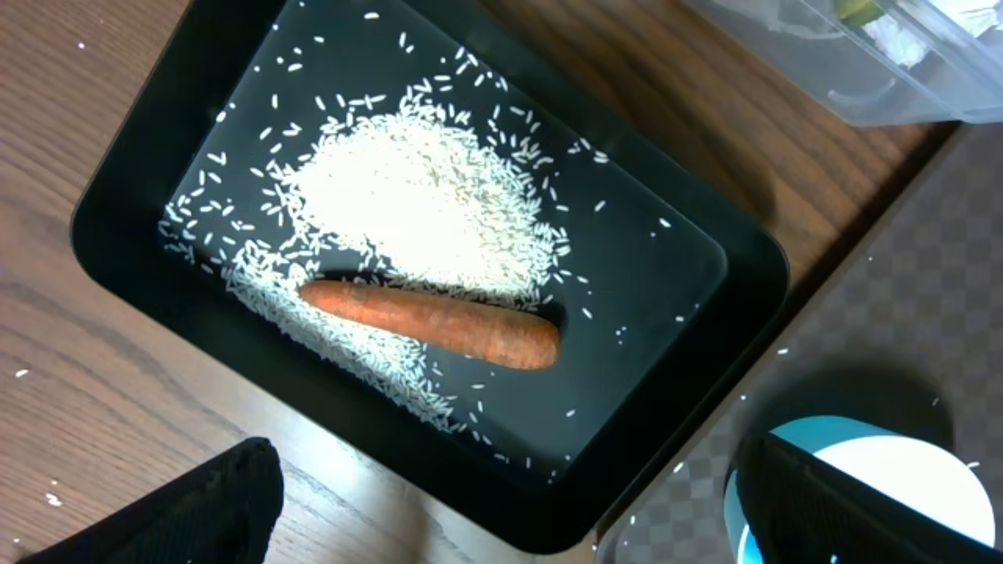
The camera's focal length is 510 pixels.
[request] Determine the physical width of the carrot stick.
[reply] Around 2 centimetres.
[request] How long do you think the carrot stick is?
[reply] Around 13 centimetres.
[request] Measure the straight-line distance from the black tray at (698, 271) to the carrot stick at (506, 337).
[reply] Around 10 centimetres.
